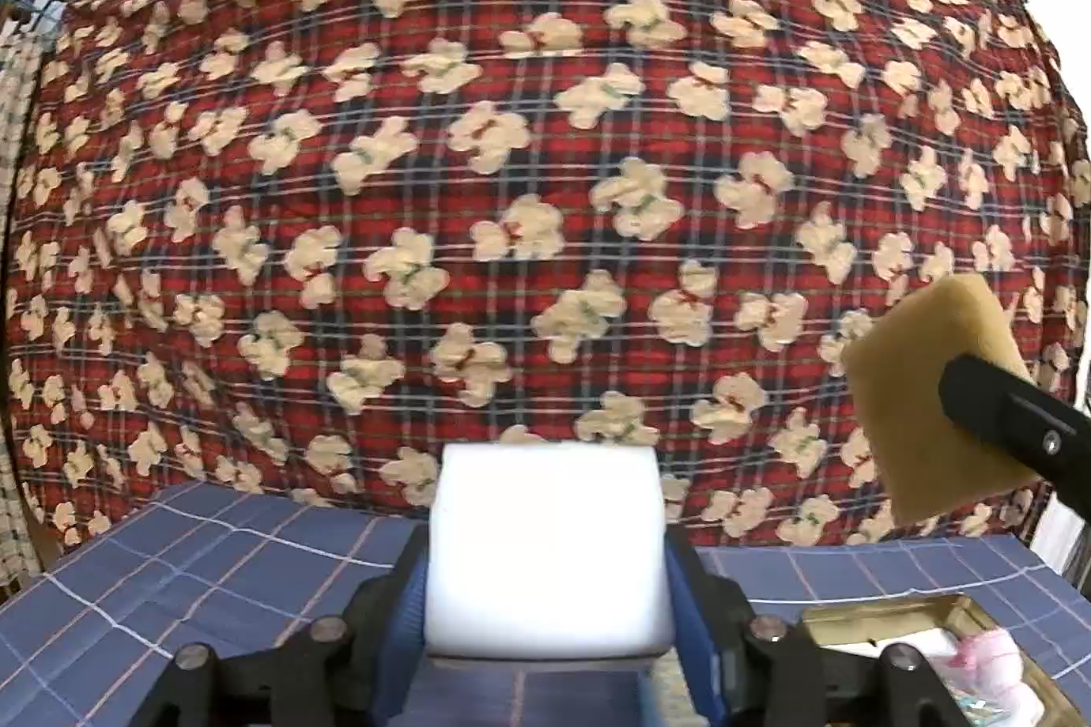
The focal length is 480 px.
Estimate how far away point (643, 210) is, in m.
0.383
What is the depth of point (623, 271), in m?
0.400
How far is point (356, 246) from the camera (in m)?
0.395
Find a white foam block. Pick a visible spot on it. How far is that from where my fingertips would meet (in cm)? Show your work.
Where the fingertips would meet: pixel (547, 539), depth ≈ 13.1 cm
White foam block: pixel (546, 537), depth ≈ 10.6 cm
Forward = object depth − fingertip depth = 10.6 − 13.1 = -2.5 cm
Right of the fingertips ≈ 0.0 cm
Down from the fingertips ≈ -0.7 cm
Distance = √(forward² + right² + down²) = √((-2.5)² + 0.0² + (-0.7)²) = 2.6 cm
